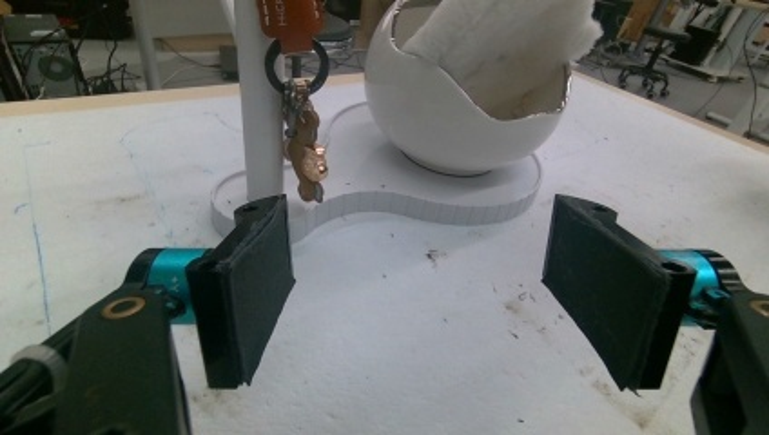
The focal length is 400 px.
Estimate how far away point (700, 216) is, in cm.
31.5
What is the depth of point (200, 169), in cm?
25.9
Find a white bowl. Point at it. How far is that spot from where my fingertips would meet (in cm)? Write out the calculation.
Where the fingertips would meet: at (418, 243), depth ≈ 11.4 cm
White bowl: at (459, 142), depth ≈ 23.4 cm
Forward = object depth - fingertip depth = 23.4 - 11.4 = 12.0 cm
Right of the fingertips ≈ 3.5 cm
Down from the fingertips ≈ -5.2 cm
Distance = √(forward² + right² + down²) = √(12.0² + 3.5² + (-5.2)²) = 13.5 cm
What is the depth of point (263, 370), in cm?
15.6
